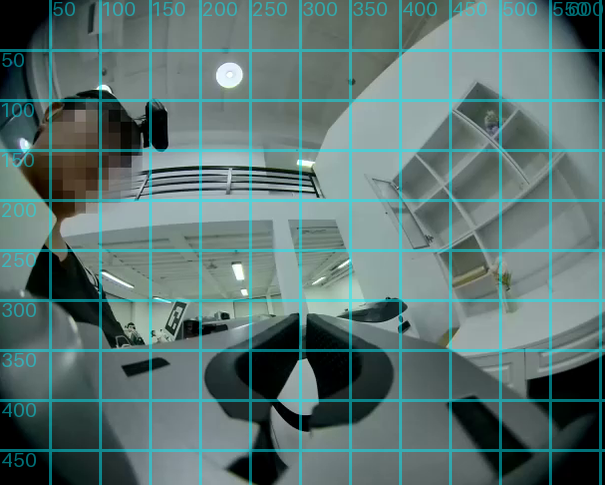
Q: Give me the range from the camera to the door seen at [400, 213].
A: 2.9 ft
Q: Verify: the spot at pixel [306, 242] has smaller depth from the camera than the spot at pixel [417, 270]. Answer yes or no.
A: no
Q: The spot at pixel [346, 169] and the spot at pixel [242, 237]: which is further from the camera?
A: the spot at pixel [242, 237]
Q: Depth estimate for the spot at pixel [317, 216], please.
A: 7.4 ft
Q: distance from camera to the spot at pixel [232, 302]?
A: 20.0 ft
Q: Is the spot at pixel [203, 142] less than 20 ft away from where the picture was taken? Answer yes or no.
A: yes
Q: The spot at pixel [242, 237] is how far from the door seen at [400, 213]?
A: 8.1 ft
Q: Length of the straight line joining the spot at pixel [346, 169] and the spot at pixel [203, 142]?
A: 11.5 ft
